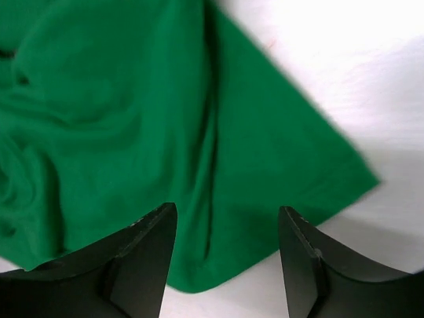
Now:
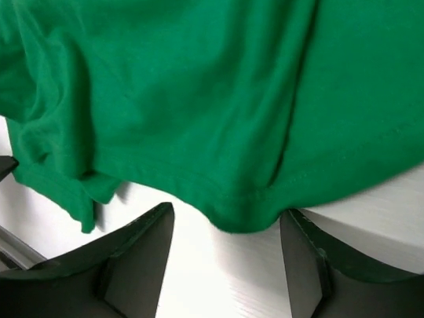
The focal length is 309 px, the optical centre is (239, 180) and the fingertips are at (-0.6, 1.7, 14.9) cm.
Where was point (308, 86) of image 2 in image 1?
[218, 198]
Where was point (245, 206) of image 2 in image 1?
[188, 276]
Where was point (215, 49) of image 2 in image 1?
[154, 174]
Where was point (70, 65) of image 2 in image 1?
[43, 172]
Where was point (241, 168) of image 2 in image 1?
[183, 249]
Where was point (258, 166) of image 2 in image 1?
[193, 248]
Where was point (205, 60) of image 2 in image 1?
[149, 180]
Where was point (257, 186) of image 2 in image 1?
[196, 260]
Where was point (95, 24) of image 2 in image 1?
[65, 149]
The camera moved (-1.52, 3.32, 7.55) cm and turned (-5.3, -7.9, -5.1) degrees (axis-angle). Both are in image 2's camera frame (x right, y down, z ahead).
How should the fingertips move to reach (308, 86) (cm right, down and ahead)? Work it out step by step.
Same point in image 1: (218, 198)
Lens distortion: small
With the camera's turn undone = (218, 198) rotated by (5.3, 7.9, 5.1) degrees = (260, 169)
Shift in y = 169 - 86 = 83 px
Pixels from centre = 169 - 180 = -11 px
Depth = (focal length · move down - pixels from centre · move ahead) / shift = (309 · 3.32 - (-11) · 7.55) / 83 = (1025.88 - (-83.05)) / 83 = 1108.93 / 83 = 13.4 cm
Right of the camera = (x - centre x) · depth / focal length = (308 - 239) · 13.4 / 309 = 3.0 cm
Down from the camera = (y - centre y) · depth / focal length = (86 - 180) · 13.4 / 309 = -4.1 cm
Offset = (right, down, depth) - fingertips = (3.0, -4.1, 13.4) - (-0.6, 1.7, 14.9) = (3.6, -5.8, -1.5) cm
Would closing now pinch that exact spot? no
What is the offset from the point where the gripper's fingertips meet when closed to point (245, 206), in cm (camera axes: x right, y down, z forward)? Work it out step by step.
Same point in image 1: (188, 276)
Lens distortion: small
With the camera's turn undone = (188, 276) rotated by (5.3, 7.9, 5.1) degrees = (225, 241)
Shift in y = 241 - 206 = 35 px
Pixels from centre = 241 - 180 = 61 px
Depth = (focal length · move down - pixels from centre · move ahead) / shift = (309 · 3.32 - 61 · 7.55) / 35 = (1025.88 - 460.55) / 35 = 565.33 / 35 = 16.2 cm
Right of the camera = (x - centre x) · depth / focal length = (245 - 239) · 16.2 / 309 = 0.3 cm
Down from the camera = (y - centre y) · depth / focal length = (206 - 180) · 16.2 / 309 = 1.4 cm
Offset = (right, down, depth) - fingertips = (0.3, 1.4, 16.2) - (-0.6, 1.7, 14.9) = (0.9, -0.3, 1.3) cm
Would closing now pinch that exact spot? maybe
